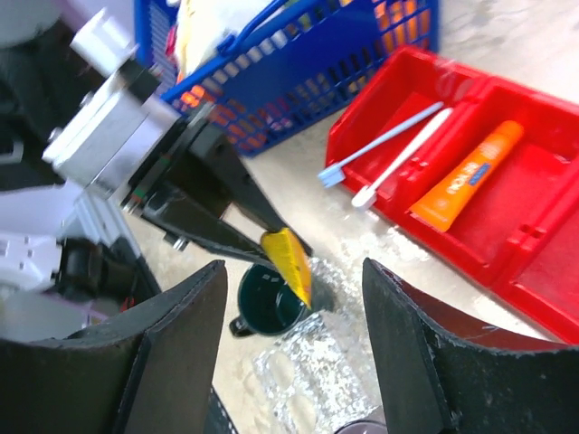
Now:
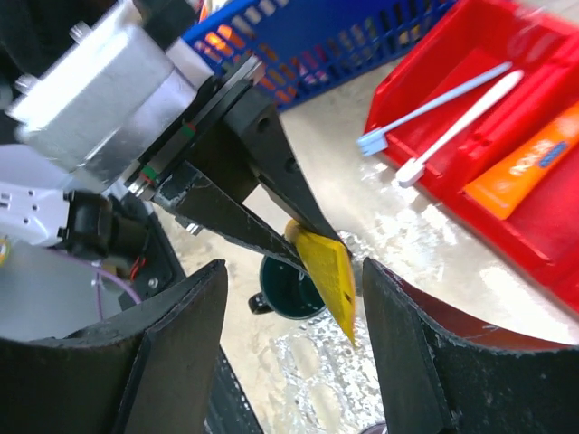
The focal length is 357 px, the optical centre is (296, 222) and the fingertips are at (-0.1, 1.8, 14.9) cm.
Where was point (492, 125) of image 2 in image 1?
[425, 152]
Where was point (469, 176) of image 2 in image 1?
[413, 197]
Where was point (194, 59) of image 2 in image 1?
[163, 108]
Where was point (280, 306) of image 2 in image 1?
[258, 325]
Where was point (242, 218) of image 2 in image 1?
[214, 224]
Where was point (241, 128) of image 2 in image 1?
[203, 153]
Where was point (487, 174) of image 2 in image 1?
[428, 195]
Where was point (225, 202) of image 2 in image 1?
[200, 211]
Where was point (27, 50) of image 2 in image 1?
[43, 117]
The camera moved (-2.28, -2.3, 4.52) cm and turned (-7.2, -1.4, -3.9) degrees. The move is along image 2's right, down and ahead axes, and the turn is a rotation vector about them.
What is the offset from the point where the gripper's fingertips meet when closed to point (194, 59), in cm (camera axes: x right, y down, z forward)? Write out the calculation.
In image 1: (163, 108)
Lens distortion: small
Corrected for the turn = (163, 108) rotated by (7.2, 1.4, 3.9) degrees = (176, 48)
Disparity in x = 176 − 194 = -18 px
Pixels from centre = 176 − 296 = -120 px
Depth = (focal length × move right − pixels from centre × move ahead) ÷ disparity = (357 × (-2.28) − (-120) × 4.52) ÷ (-18) = (-813.96 − (-542.4)) ÷ (-18) = -271.56 ÷ (-18) = 15.1 cm
Right of the camera = (x − centre x) × depth ÷ focal length = (194 − 296) × 15.1 ÷ 357 = -4.3 cm
Down from the camera = (y − centre y) × depth ÷ focal length = (59 − 222) × 15.1 ÷ 357 = -6.9 cm
From the fingertips = (right, down, depth) − fingertips = (-4.3, -6.9, 15.1) − (-0.1, 1.8, 14.9) = (-4.2, -8.7, 0.2) cm
Would closing now pinch that exact spot? no
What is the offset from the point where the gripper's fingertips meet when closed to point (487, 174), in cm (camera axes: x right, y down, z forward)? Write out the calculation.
In image 1: (428, 195)
Lens distortion: small
Corrected for the turn = (428, 195) rotated by (7.2, 1.4, 3.9) degrees = (443, 158)
Disparity in x = 443 − 487 = -44 px
Pixels from centre = 443 − 296 = 147 px
Depth = (focal length × move right − pixels from centre × move ahead) ÷ disparity = (357 × (-2.28) − 147 × 4.52) ÷ (-44) = (-813.96 − 664.44) ÷ (-44) = -1478.4 ÷ (-44) = 33.6 cm
Right of the camera = (x − centre x) × depth ÷ focal length = (487 − 296) × 33.6 ÷ 357 = 18.0 cm
Down from the camera = (y − centre y) × depth ÷ focal length = (174 − 222) × 33.6 ÷ 357 = -4.5 cm
From the fingertips = (right, down, depth) − fingertips = (18.0, -4.5, 33.6) − (-0.1, 1.8, 14.9) = (18.1, -6.3, 18.7) cm
Would closing now pinch that exact spot? no
